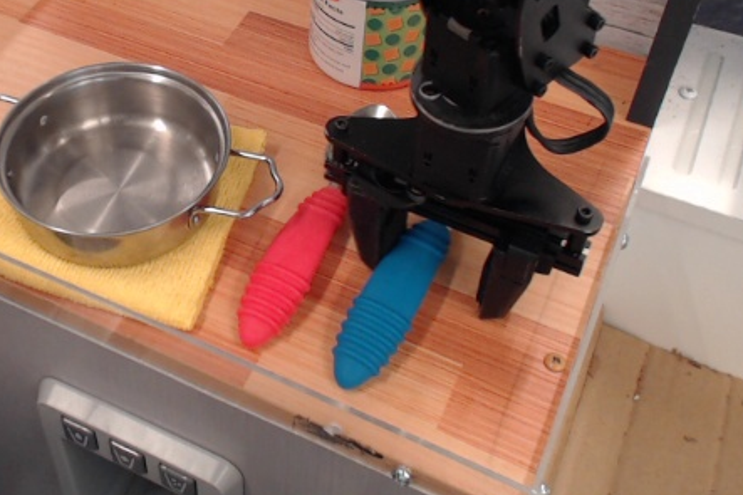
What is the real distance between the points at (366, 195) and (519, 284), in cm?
6.4
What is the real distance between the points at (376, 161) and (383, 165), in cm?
0.3
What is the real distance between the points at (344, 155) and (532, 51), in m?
0.112
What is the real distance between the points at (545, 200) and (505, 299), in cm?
4.9
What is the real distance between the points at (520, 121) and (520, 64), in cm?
3.1
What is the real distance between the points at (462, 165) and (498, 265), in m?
0.048
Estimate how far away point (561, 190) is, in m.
0.361
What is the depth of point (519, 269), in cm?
36.8
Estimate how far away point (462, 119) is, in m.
0.326
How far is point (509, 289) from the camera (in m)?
0.379
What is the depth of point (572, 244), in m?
0.361
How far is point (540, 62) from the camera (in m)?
0.305
